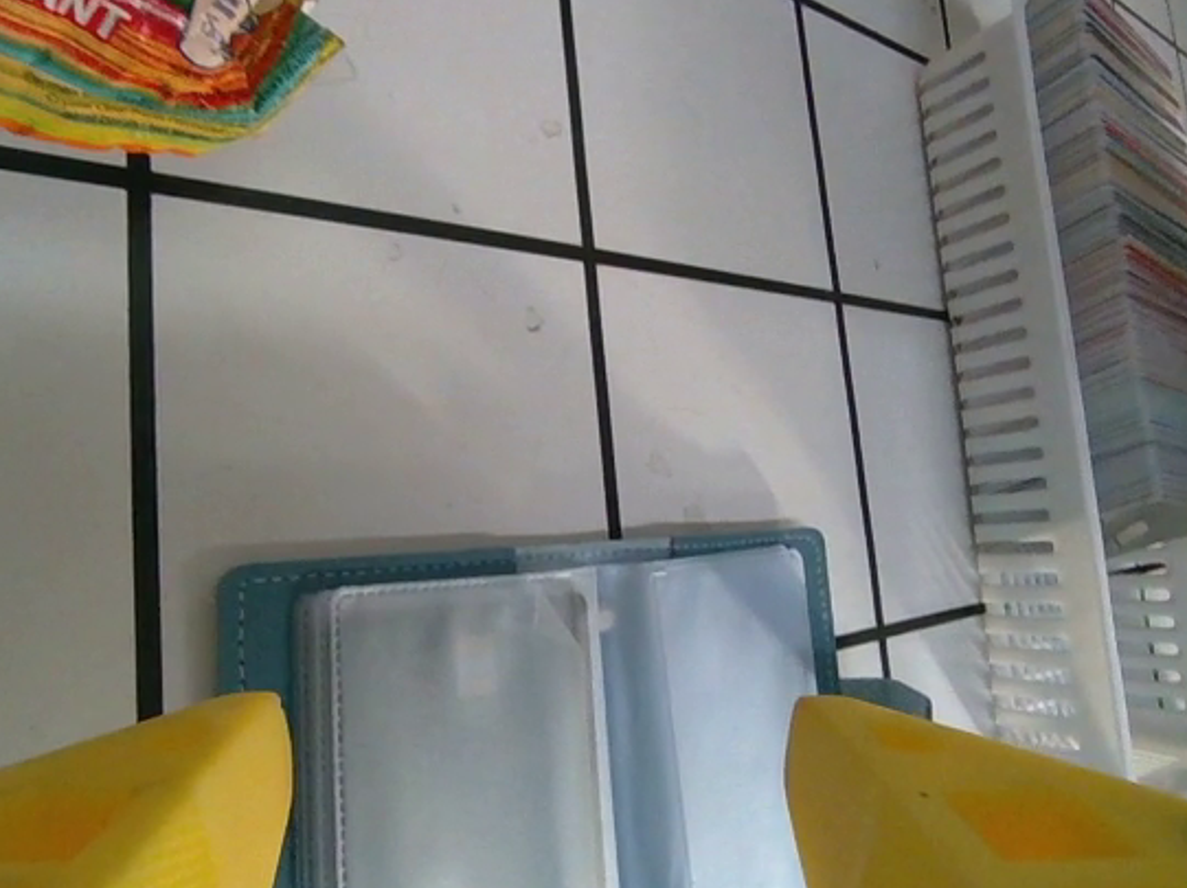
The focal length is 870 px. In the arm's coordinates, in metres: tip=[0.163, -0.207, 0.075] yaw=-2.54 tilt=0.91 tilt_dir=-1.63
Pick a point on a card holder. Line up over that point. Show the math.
Card holder: at (549, 748)
Going straight down, the gripper lands at: (313, 695)
Offset right in the image ≈ 0.048 m
Offset up in the image ≈ -0.013 m
Image right, in the arm's axes = (cos(yaw), sin(yaw)) = (cos(-2.54), sin(-2.54)) = (-0.824, -0.566)
Image up, in the arm's axes = (-sin(yaw), cos(yaw)) = (0.566, -0.824)
Move = offset right × image right + offset up × image up = 0.048 × (-0.824, -0.566) + (-0.013) × (0.566, -0.824) = (-0.047, -0.016) m
Goal = tip + move = (0.163, -0.207) + (-0.047, -0.016) = (0.116, -0.223) m
Length of the move = √((-0.047)² + (-0.016)²) = 0.050 m
Lined up before the move (within 0.02 m)? 0.050 ≥ 0.02, so no
